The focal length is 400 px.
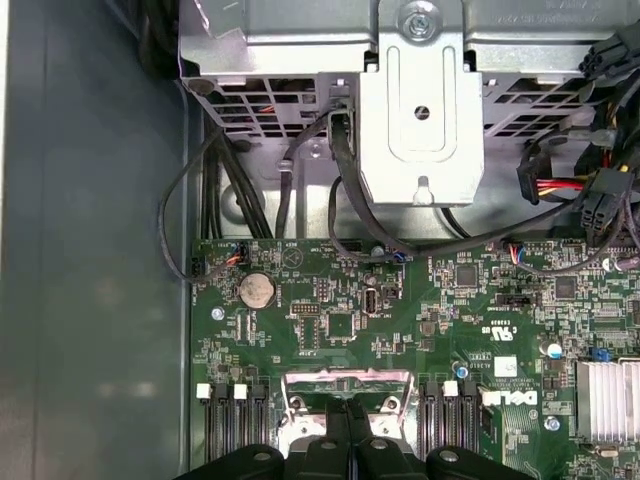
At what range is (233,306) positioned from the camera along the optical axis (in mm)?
234

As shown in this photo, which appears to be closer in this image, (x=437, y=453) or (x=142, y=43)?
(x=437, y=453)

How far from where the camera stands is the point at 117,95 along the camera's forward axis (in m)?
0.156

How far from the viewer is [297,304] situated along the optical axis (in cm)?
23.3

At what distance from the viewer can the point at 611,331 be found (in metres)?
0.229

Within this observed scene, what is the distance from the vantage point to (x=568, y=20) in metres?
0.154

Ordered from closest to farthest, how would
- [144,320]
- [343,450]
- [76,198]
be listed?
[343,450]
[76,198]
[144,320]

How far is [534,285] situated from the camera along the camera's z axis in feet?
0.756

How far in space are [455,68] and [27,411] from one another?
183 mm

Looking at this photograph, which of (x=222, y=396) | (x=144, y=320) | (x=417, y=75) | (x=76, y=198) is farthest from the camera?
(x=222, y=396)

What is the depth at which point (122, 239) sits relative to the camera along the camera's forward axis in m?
0.161

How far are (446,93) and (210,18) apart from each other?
9.1 centimetres

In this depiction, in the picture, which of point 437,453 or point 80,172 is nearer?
point 437,453

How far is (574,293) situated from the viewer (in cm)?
23.0

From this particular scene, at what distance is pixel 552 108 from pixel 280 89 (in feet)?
0.442

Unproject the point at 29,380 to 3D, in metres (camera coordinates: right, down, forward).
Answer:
(-0.081, 0.038, 0.109)

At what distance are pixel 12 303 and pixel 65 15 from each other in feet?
0.296

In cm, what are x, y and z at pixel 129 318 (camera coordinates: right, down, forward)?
(-8.1, 3.1, 16.7)

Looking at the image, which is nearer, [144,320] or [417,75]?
[417,75]

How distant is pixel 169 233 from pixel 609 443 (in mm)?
275

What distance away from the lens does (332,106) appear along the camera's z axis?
0.192 m

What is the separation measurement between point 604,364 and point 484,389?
7.0cm

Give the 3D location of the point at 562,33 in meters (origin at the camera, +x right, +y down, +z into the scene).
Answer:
(0.095, -0.083, 0.154)
